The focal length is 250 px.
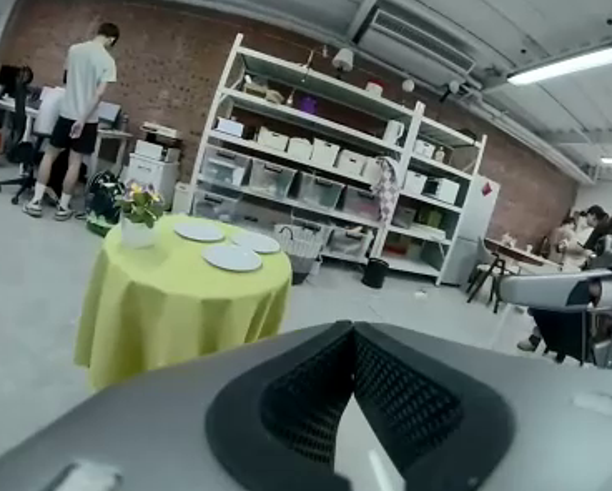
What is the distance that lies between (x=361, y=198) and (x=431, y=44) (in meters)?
1.83

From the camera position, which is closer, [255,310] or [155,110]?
[255,310]

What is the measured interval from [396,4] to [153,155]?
112.86 inches

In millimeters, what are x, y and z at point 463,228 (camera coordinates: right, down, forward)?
(1918, -159, 2716)

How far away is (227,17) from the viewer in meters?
2.26

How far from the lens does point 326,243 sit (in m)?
2.51

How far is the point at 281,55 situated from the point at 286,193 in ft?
5.68

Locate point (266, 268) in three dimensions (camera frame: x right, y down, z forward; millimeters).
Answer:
(-102, 61, 668)

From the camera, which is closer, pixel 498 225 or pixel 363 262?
pixel 363 262

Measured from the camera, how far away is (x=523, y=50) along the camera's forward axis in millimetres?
1478

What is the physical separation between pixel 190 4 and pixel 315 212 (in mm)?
2964

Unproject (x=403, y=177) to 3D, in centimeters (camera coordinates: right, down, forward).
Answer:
(98.4, -68.6, 236.0)

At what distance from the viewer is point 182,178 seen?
9.141 ft

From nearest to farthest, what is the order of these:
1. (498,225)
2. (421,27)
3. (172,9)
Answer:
(421,27), (172,9), (498,225)

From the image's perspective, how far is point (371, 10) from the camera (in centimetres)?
183.6

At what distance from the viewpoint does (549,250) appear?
340.1 cm

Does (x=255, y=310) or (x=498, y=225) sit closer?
(x=255, y=310)

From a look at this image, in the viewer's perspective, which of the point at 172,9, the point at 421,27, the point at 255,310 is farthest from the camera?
the point at 172,9

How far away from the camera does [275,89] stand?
254.6 centimetres

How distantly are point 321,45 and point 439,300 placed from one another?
3.28 m

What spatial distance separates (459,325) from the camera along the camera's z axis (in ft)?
6.55

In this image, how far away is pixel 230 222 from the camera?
2.42 metres

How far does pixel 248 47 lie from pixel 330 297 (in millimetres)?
2873
